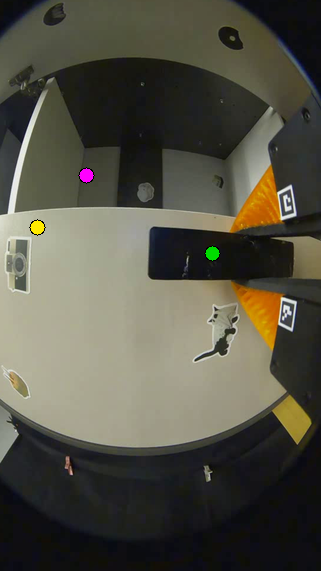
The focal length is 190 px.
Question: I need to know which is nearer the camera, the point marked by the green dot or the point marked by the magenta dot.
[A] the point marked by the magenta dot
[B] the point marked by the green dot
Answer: [B]

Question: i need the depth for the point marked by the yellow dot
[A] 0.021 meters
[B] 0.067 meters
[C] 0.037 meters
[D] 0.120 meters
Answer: [D]

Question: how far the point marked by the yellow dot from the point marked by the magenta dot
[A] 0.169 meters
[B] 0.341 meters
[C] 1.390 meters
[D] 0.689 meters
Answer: [B]

